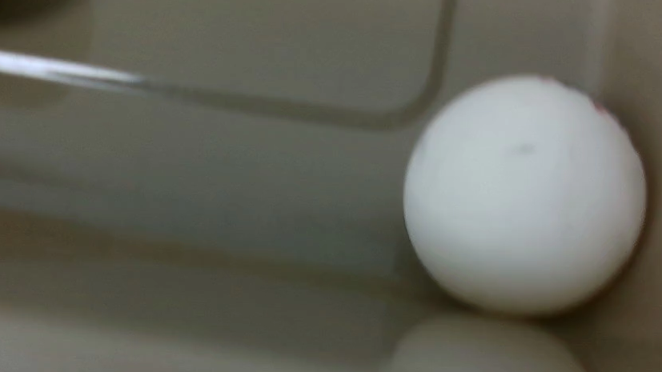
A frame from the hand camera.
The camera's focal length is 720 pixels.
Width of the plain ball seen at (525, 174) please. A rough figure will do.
Approx. 0.04 metres
